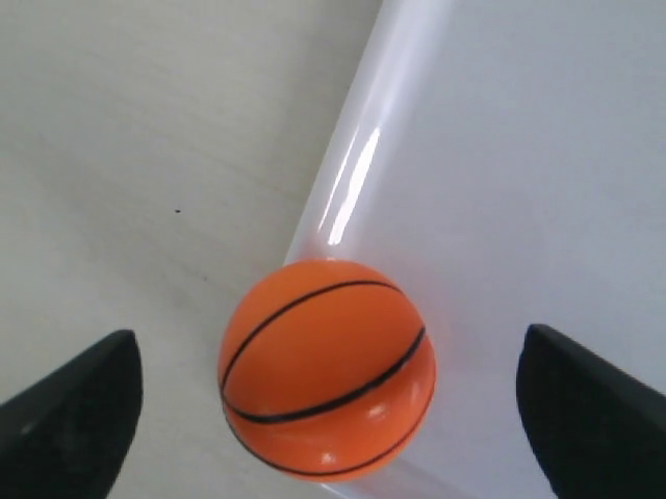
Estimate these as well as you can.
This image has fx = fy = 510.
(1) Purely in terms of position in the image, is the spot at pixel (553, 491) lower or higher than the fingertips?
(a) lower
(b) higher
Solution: (a)
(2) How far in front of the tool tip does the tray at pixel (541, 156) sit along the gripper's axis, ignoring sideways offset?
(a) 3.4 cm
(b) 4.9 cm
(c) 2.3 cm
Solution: (b)
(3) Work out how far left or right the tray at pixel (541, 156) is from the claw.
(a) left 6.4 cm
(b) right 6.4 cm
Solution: (b)
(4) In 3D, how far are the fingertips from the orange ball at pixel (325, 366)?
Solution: 0.4 cm
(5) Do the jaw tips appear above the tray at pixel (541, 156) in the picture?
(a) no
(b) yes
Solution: (a)
